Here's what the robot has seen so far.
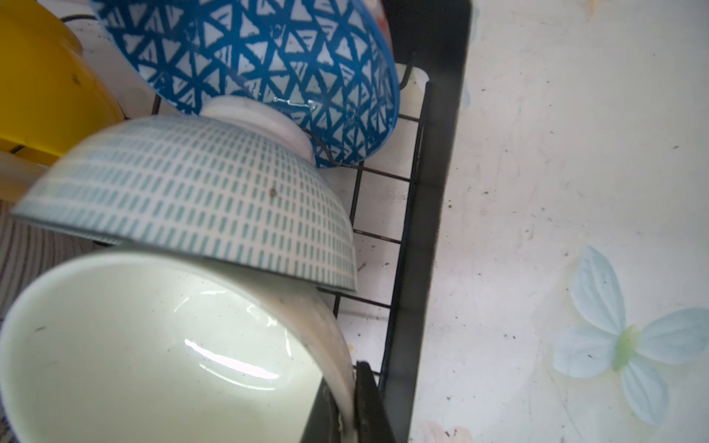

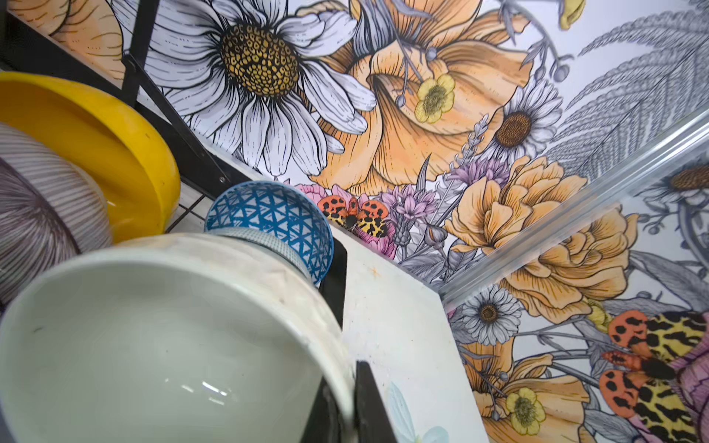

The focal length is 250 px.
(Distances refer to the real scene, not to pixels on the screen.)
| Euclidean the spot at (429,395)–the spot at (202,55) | 54cm |
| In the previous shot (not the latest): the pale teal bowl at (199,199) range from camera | 6cm |
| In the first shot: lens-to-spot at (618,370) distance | 17cm |
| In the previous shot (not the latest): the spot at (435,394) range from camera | 17cm |
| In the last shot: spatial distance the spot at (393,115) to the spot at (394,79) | 5cm |
